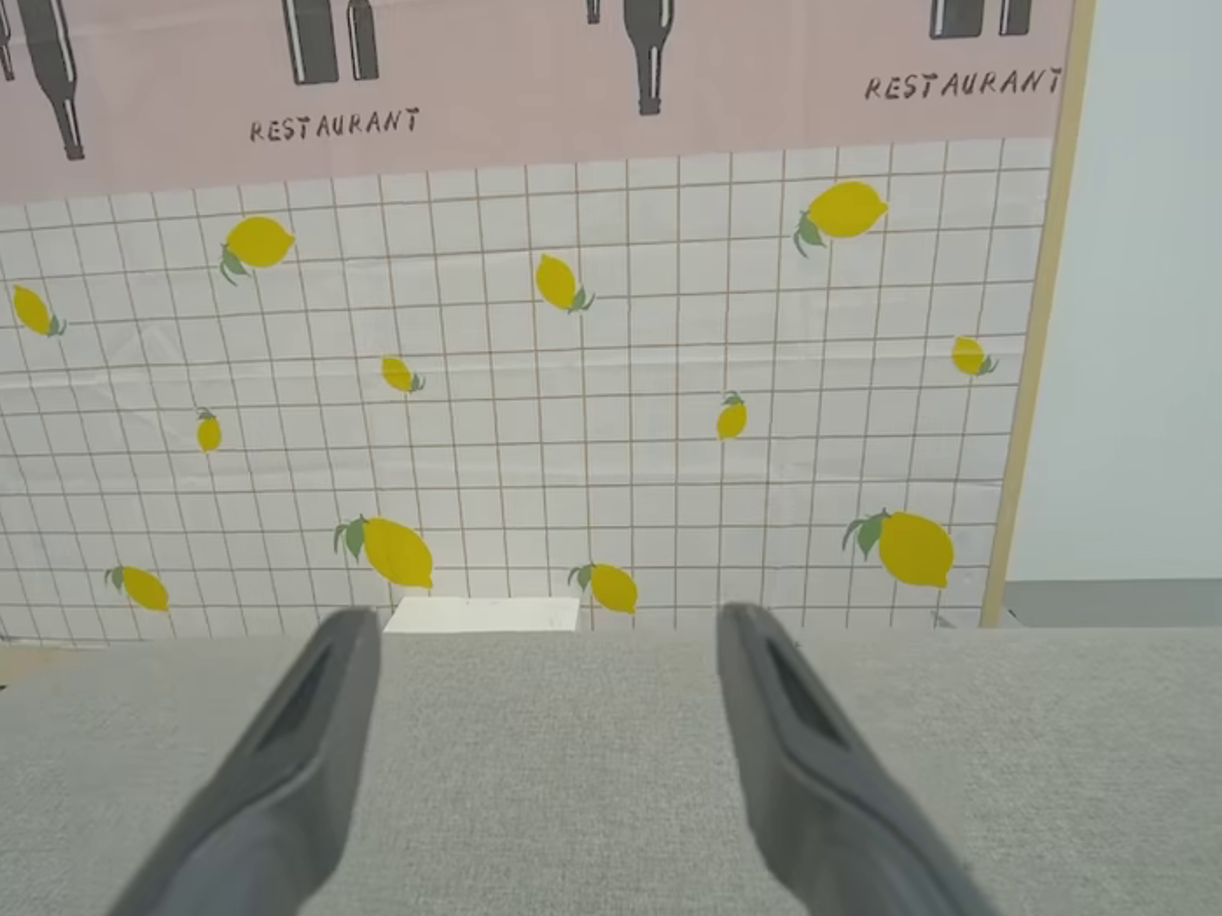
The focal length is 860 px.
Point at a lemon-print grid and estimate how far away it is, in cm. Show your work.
Location: (551, 462)
Opposite edges: (458, 172), (474, 593)
Size in the image = sqrt((474 - 458)**2 + (593 - 172)**2) = 421 px
Physical size ~ 46.7 cm
Depth = focal length * physical size / size in the image = 860 * 46.7 / 421 = 95.4 cm
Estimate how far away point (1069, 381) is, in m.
1.041
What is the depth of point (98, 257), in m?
0.945
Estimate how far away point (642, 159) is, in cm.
83.6
